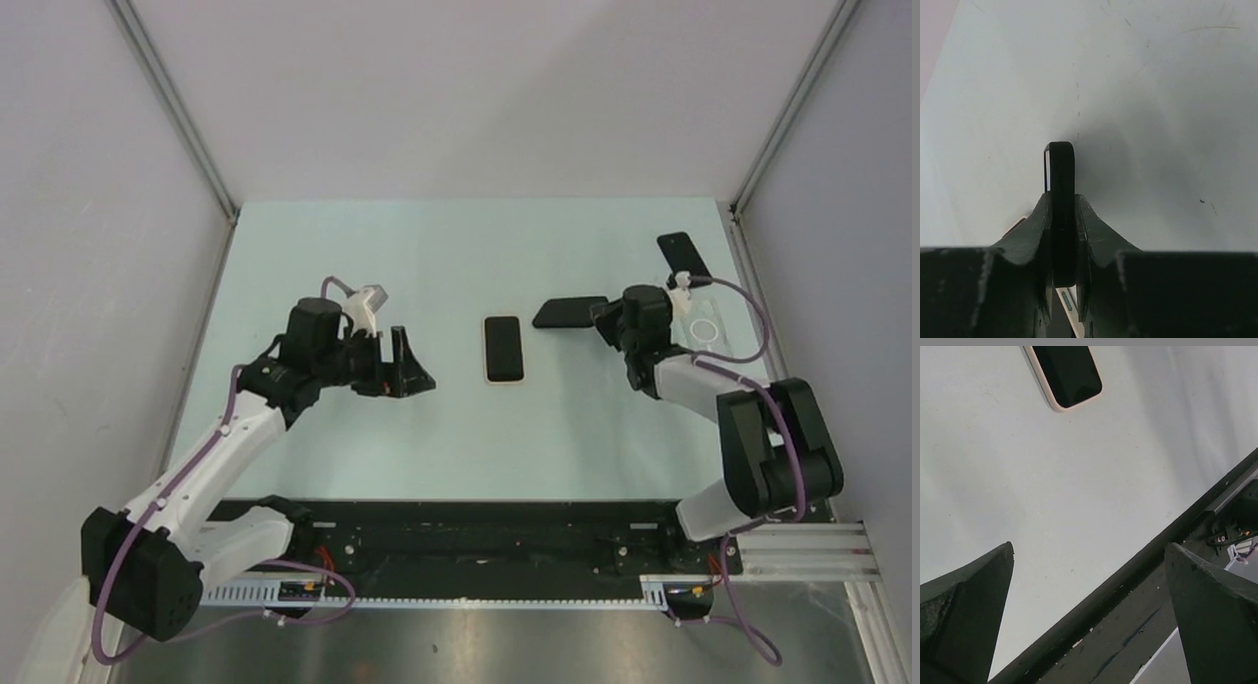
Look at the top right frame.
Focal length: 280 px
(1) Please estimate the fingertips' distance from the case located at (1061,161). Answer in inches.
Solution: ~0.9 in
